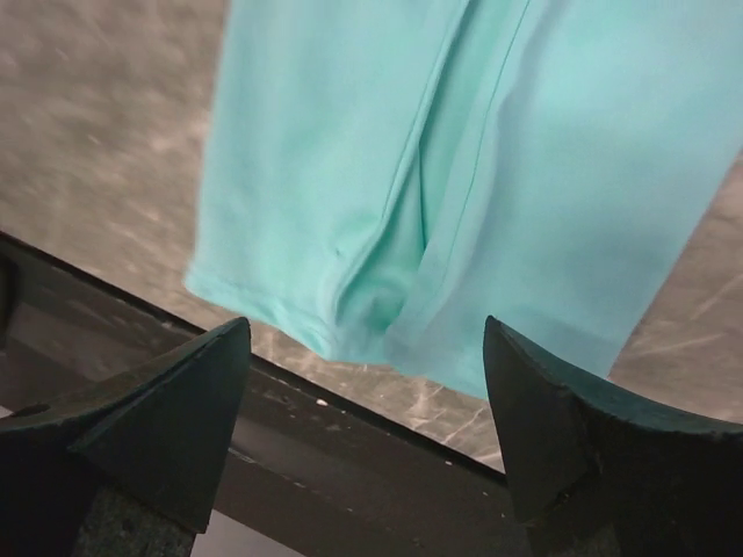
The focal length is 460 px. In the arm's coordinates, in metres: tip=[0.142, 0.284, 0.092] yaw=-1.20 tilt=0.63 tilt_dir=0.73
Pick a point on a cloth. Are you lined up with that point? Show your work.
Cloth: pixel (426, 167)
Where the gripper would land if it went straight down: (414, 266)
Offset right in the picture ≈ 0.005 m
Offset up in the picture ≈ 0.048 m
Picture right, in the arm's axes = (cos(yaw), sin(yaw)) = (cos(-1.20), sin(-1.20)) = (0.362, -0.932)
Picture up, in the arm's axes = (-sin(yaw), cos(yaw)) = (0.932, 0.362)
Move = offset right · picture right + offset up · picture up = 0.005 · (0.362, -0.932) + 0.048 · (0.932, 0.362) = (0.047, 0.013) m
Target = tip + move = (0.142, 0.284) + (0.047, 0.013) = (0.189, 0.297) m
Length of the move = √(0.047² + 0.013²) = 0.049 m
Lined up (within 0.02 m)? 0.049 ≥ 0.02, so no
